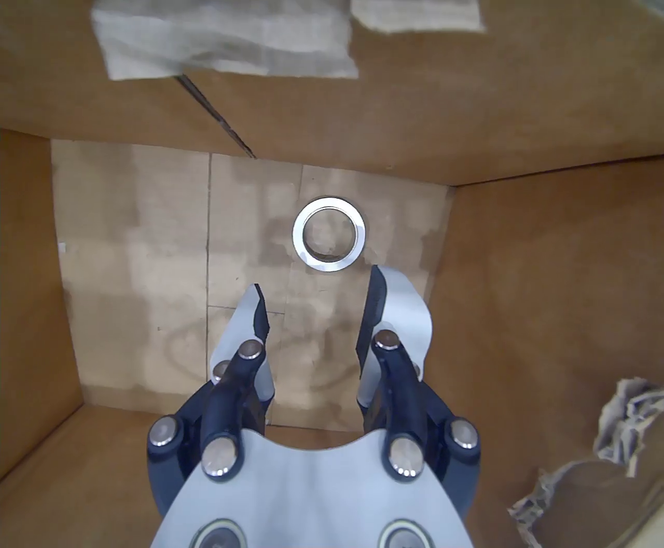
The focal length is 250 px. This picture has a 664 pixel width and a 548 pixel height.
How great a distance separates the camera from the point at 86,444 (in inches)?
7.30

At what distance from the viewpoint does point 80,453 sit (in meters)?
0.177

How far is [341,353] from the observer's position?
0.714ft

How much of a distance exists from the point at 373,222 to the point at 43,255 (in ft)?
0.820

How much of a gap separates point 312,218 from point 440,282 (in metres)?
0.115

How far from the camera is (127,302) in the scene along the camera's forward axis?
0.657ft

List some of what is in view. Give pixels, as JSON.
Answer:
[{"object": "flat metal ring", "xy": [330, 234]}]

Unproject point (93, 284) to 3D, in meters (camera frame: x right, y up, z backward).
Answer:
(-0.183, -0.005, -0.196)

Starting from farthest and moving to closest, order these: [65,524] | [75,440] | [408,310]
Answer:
[75,440] → [65,524] → [408,310]

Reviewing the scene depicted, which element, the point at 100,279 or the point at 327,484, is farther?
the point at 100,279

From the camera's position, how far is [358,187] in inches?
7.36

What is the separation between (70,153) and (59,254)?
0.078 metres

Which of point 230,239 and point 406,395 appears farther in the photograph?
point 230,239

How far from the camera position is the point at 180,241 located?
19.1 centimetres

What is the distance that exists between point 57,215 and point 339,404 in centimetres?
27.8

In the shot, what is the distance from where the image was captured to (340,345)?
21.6cm

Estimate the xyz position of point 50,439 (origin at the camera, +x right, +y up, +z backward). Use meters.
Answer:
(-0.213, -0.126, -0.182)

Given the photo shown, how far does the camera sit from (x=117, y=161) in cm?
17.5
